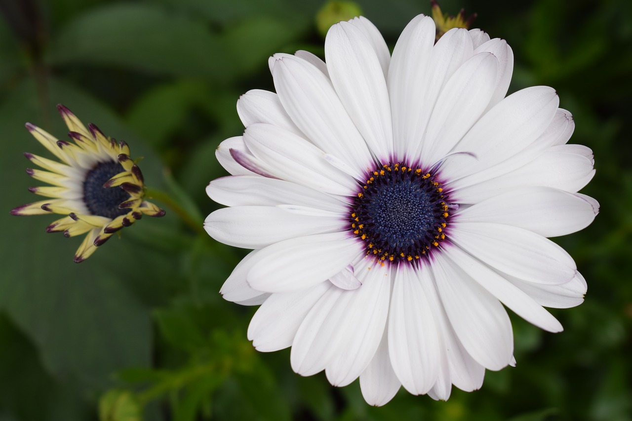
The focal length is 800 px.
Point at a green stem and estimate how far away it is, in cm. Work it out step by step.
Pixel: (176, 209)
Edges: (147, 188), (205, 232)
Apparent size = sqrt((205 - 147)^2 + (232 - 188)^2) = 73 px
True size ≈ 1.4 cm
Depth = focal length * true size / apparent size = 800 * 1.4 / 73 = 15.3 cm
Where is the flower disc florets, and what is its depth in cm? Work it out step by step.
Pixel: (400, 213)
Edges: (375, 254), (426, 171)
Apparent size = sqrt((426 - 375)^2 + (254 - 171)^2) = 97 px
True size ≈ 1.9 cm
Depth = focal length * true size / apparent size = 800 * 1.9 / 97 = 15.7 cm
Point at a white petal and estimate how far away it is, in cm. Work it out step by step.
Pixel: (410, 81)
Edges: (400, 157), (417, 16)
Apparent size = sqrt((417 - 400)^2 + (157 - 16)^2) = 142 px
True size ≈ 2.4 cm
Depth = focal length * true size / apparent size = 800 * 2.4 / 142 = 13.5 cm
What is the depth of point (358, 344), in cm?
13.6
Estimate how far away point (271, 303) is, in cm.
13.5
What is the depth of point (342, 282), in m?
0.139
